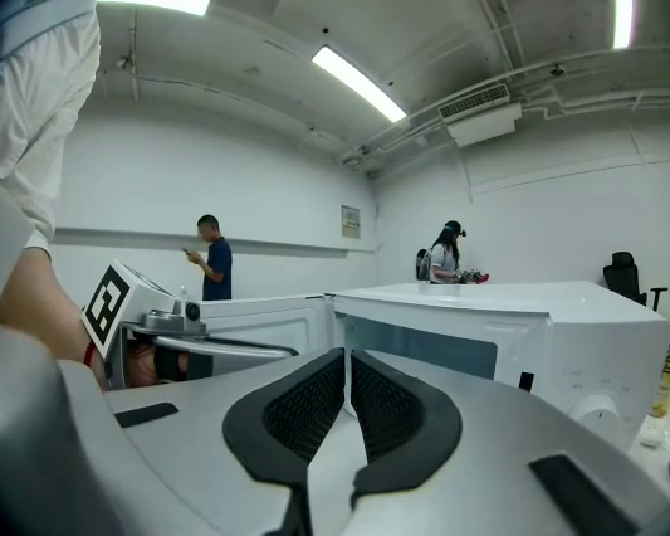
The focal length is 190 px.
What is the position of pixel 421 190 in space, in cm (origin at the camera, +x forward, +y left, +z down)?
(287.7, -146.7, -131.2)

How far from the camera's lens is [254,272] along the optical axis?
7.696 ft

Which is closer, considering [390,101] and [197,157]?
[390,101]

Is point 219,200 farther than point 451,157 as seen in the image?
No

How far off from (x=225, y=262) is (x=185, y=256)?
30.82 inches

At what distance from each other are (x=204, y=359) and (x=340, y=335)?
0.282 metres

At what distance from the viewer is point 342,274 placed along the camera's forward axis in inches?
125.69

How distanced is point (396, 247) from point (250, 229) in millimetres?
2431

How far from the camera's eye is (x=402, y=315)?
23.0cm

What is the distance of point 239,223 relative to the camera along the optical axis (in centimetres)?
217.7

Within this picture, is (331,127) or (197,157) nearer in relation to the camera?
(197,157)

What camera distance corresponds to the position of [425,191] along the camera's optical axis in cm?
283.0

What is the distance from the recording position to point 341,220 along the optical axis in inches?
124.11

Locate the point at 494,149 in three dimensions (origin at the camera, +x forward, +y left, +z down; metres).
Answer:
(1.912, -2.293, -1.709)

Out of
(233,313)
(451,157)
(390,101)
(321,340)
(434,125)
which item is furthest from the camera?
(451,157)

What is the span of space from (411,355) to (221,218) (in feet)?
7.722

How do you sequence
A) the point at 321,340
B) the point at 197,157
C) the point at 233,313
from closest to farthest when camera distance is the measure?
the point at 233,313, the point at 321,340, the point at 197,157

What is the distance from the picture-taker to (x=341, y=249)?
125.39 inches

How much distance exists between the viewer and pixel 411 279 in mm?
3101

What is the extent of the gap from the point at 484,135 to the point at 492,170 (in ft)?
1.685

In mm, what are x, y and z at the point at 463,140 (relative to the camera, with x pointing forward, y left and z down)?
(1995, -1782, -1787)

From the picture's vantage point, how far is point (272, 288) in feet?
8.144

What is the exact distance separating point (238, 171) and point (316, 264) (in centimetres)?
169.4
